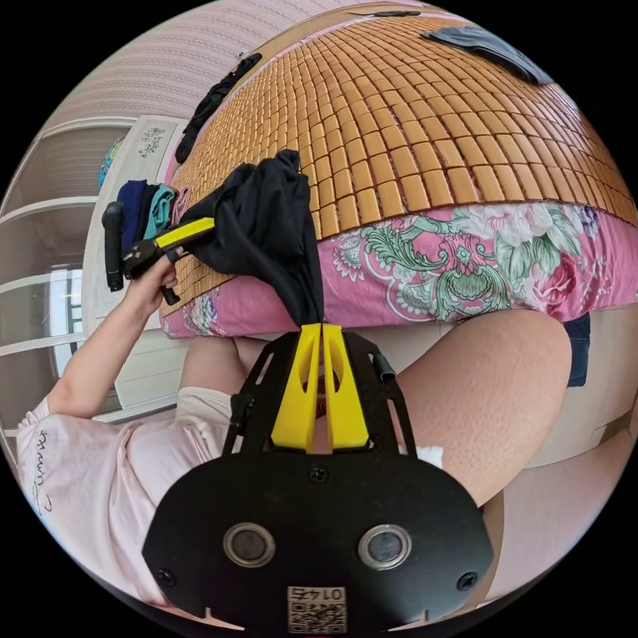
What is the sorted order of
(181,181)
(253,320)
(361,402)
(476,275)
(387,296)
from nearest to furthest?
(361,402), (476,275), (387,296), (253,320), (181,181)

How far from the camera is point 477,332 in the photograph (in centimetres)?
12.5

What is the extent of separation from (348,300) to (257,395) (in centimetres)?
15.0

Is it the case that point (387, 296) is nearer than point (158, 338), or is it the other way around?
point (387, 296)

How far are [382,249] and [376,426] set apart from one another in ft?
0.506

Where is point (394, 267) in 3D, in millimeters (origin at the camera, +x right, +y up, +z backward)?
(70, 48, -163)

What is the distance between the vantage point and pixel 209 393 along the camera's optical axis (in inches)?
14.16

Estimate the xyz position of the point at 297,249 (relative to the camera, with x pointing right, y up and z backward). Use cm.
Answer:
(-2.2, 7.2, -18.8)

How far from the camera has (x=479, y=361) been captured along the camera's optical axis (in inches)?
4.10

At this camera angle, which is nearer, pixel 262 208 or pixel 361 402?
pixel 361 402

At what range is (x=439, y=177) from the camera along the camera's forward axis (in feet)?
0.392

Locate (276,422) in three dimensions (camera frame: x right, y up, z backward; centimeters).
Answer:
(-1.6, -3.8, -6.1)

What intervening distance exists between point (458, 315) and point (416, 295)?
5.0 cm

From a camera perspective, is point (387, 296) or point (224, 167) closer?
point (387, 296)

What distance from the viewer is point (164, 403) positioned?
105.3 centimetres

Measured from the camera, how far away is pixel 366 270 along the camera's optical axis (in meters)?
0.176

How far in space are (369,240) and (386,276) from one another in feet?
0.129

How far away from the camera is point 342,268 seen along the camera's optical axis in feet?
0.632

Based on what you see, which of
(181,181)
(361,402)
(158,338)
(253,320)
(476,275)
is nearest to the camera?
(361,402)

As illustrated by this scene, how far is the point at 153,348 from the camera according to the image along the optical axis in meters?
1.010

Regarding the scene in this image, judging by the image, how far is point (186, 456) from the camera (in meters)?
0.182

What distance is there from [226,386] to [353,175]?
0.464 meters

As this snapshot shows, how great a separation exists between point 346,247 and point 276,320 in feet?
0.507
